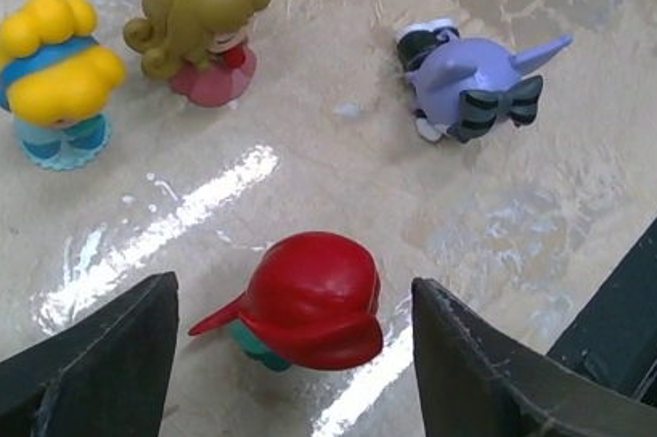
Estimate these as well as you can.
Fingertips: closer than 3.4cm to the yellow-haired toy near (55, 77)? nope
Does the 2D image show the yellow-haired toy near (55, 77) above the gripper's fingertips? Yep.
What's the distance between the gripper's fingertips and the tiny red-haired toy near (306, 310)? That's about 0.5cm.
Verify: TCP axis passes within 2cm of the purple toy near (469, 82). nope
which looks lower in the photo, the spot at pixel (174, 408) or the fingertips The spot at pixel (174, 408) is lower in the photo.
